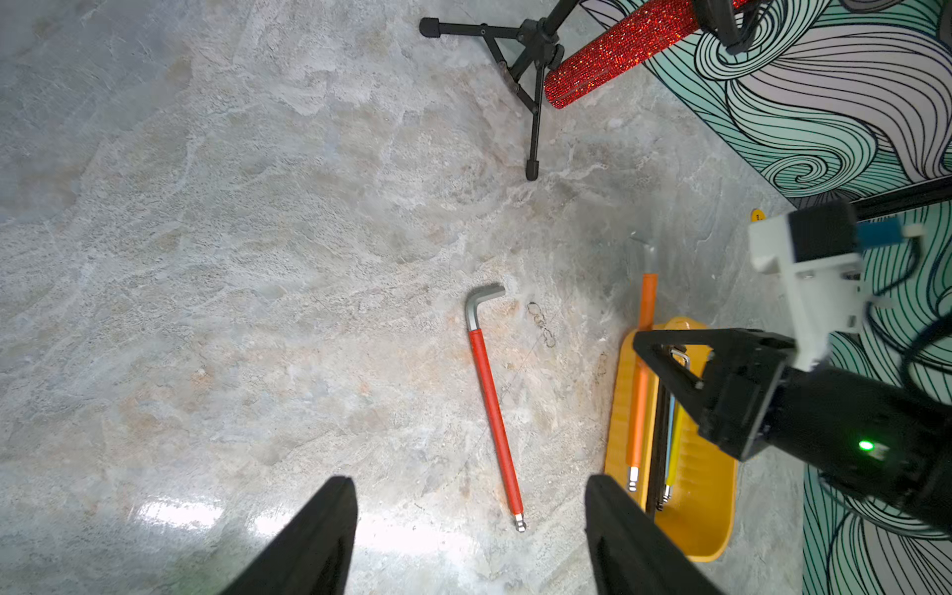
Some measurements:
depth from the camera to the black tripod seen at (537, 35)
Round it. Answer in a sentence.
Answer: From where the picture was taken, the black tripod seen at (537, 35) is about 33 cm away.
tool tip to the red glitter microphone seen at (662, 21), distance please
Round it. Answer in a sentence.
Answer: Measured at the fingertips, my distance to the red glitter microphone seen at (662, 21) is 36 cm.
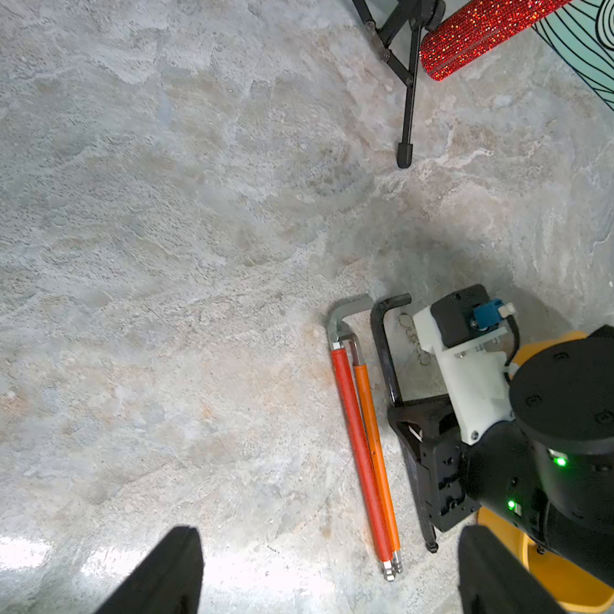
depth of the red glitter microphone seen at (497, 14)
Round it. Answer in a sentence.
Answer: From where the picture was taken, the red glitter microphone seen at (497, 14) is about 29 cm away.
